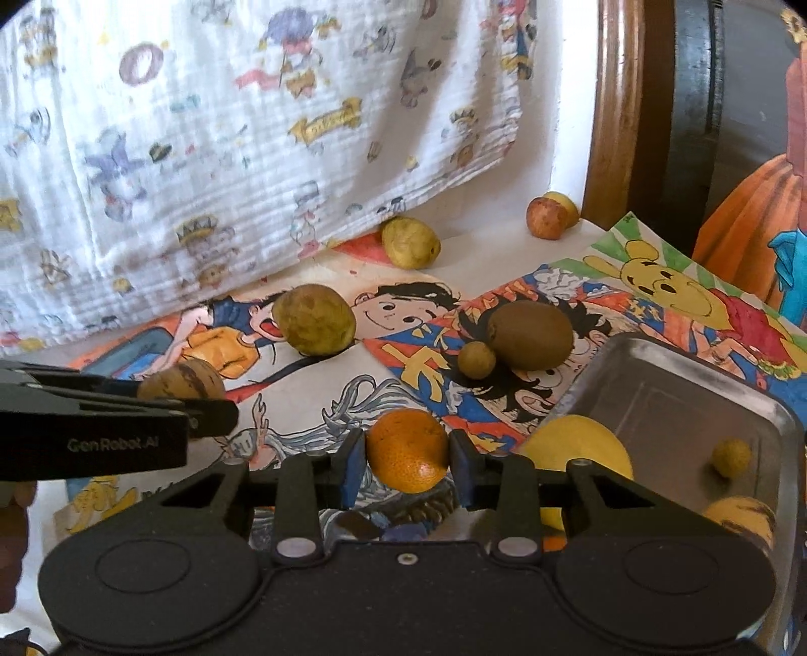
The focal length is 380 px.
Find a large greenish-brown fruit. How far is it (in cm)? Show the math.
Pixel: (313, 325)
Opposite edges: (297, 286), (334, 354)
Span in the image = √((334 − 297)² + (354 − 286)²) = 77 px
Physical span ≈ 5.6 cm
Distance = focal length × physical span / span in the image = 380 × 5.6 / 77 = 27.6 cm
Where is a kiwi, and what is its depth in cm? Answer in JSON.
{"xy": [531, 333], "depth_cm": 25.3}
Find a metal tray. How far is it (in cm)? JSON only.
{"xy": [671, 399], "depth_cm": 23.9}
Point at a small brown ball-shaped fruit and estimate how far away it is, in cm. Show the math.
Pixel: (476, 360)
Opposite edges: (460, 350), (493, 370)
Span in the image = √((493 − 460)² + (370 − 350)²) = 39 px
Physical span ≈ 2.7 cm
Distance = focal length × physical span / span in the image = 380 × 2.7 / 39 = 26.3 cm
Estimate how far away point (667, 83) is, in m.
0.432
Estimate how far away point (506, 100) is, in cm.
39.4
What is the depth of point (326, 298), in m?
0.258
